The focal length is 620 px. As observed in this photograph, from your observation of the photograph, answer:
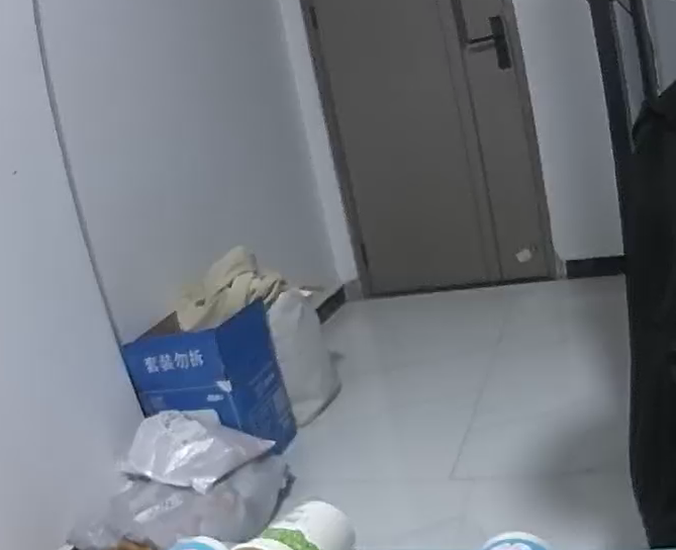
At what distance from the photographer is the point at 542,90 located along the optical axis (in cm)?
224.0

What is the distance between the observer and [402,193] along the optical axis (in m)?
2.57

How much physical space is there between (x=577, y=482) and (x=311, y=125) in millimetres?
1902

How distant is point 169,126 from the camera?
1.73 meters

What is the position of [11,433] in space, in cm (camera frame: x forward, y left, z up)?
(109.6, 66.2, -28.1)

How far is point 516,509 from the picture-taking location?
1.07 m

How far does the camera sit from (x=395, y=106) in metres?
2.48

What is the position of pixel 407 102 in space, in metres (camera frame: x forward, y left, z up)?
(2.460, -0.264, 0.705)

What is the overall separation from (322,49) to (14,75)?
1.55 meters

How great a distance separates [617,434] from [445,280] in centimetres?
142.8

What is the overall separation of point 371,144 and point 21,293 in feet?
5.54

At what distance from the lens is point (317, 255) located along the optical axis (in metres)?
2.58

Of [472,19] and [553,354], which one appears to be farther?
[472,19]

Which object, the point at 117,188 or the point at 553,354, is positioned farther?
the point at 553,354

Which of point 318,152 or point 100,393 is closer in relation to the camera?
point 100,393

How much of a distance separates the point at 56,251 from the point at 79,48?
1.732ft

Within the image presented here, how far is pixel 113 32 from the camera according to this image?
153.0cm

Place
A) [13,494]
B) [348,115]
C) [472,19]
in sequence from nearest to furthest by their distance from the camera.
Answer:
[13,494] < [472,19] < [348,115]

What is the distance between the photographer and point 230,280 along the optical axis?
1.58m

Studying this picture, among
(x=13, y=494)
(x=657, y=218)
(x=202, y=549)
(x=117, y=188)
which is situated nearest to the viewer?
(x=202, y=549)

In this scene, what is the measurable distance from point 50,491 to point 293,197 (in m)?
1.53

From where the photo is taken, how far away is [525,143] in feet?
7.62

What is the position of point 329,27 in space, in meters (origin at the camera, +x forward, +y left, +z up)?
(2.486, 0.059, 1.044)
